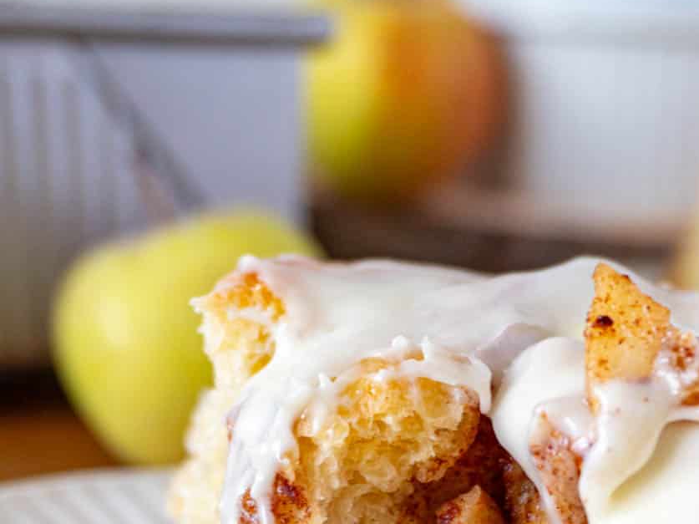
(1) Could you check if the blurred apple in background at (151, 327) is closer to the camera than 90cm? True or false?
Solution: true
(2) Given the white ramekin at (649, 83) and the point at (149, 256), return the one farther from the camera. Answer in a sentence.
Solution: My answer is the white ramekin at (649, 83).
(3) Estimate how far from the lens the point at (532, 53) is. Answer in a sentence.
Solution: The camera is 71.4cm from the point at (532, 53).
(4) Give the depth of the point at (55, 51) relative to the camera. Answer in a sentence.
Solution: I'd say 56.6cm.
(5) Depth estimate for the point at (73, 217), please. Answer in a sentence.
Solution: The depth is 58.8cm.
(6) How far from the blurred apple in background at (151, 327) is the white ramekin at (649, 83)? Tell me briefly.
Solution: Best guess: 23.6cm.
